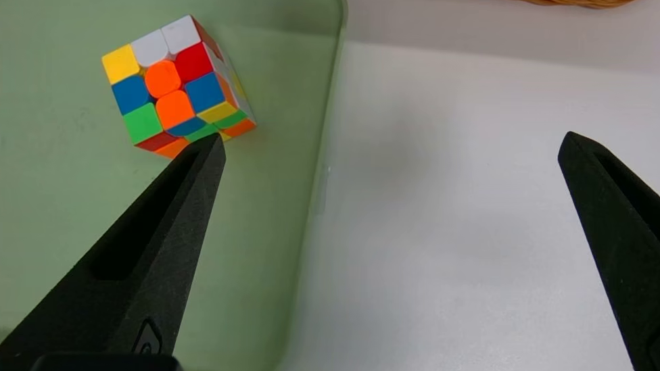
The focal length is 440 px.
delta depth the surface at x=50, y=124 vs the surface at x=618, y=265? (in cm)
21.6 cm
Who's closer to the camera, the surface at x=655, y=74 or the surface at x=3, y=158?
the surface at x=655, y=74
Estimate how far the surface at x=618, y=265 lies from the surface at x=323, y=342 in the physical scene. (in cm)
20.4 cm
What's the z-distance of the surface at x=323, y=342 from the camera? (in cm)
26.6 cm
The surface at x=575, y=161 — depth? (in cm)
10.7 cm
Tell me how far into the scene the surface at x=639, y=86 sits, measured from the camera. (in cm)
25.9 cm
